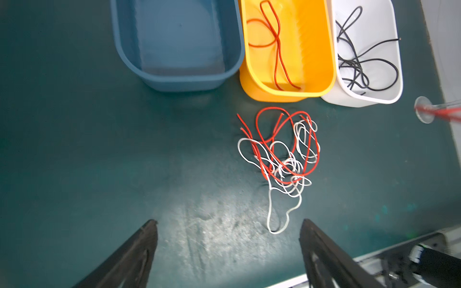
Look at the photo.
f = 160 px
> I want to know the distance between the gripper fingertips and the blue bin at <180, 39>. [centimetres]
28.5 cm.
> Camera distance of the yellow bin at <308, 52> (centimetres)?
32.0 cm.
> What vertical offset, in the gripper frame, lies between the yellow bin at <308, 52> and the gripper's approach axis (centimetres)?
8.8 cm up.
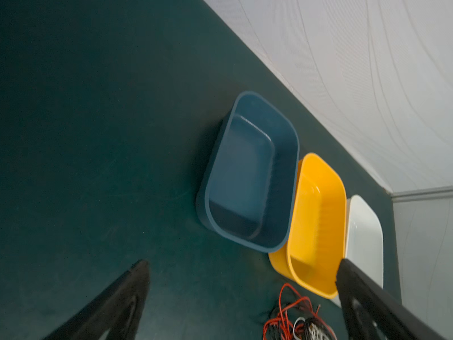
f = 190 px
> I want to know the distance between the gripper fingertips and the blue bin at <246, 194>. [centimetres]
26.5 cm.
> Camera distance of the yellow bin at <308, 259> (centimetres)?
41.8 cm.
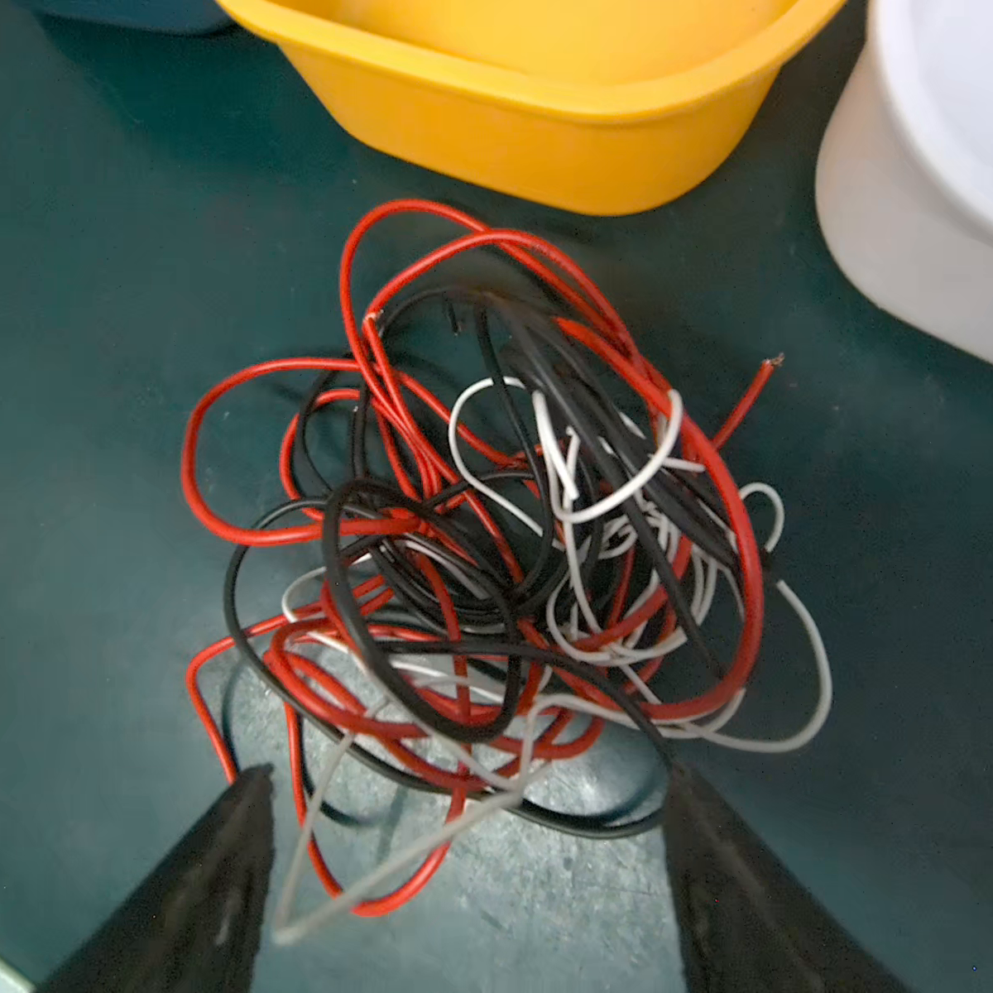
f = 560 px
> I want to know the distance between the gripper fingertips and the yellow bin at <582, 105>. [centimetres]
12.9 cm.
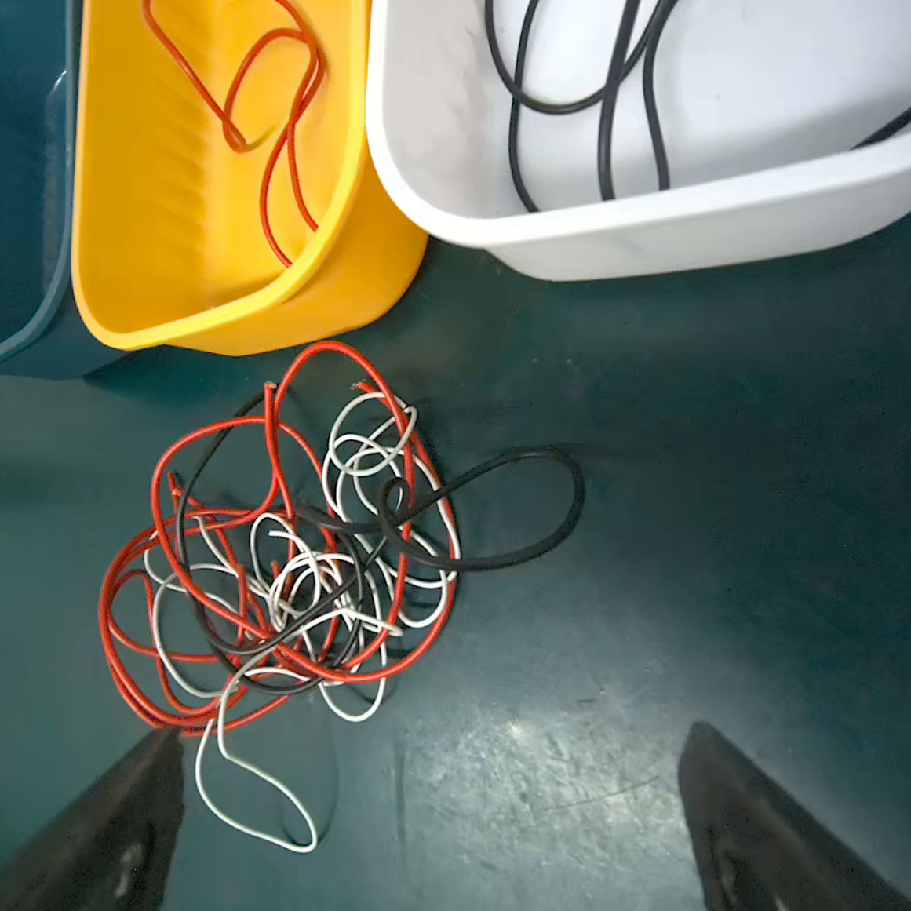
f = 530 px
> I want to know the distance between the gripper fingertips and the white rectangular plastic tub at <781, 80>. [centimetres]
20.7 cm.
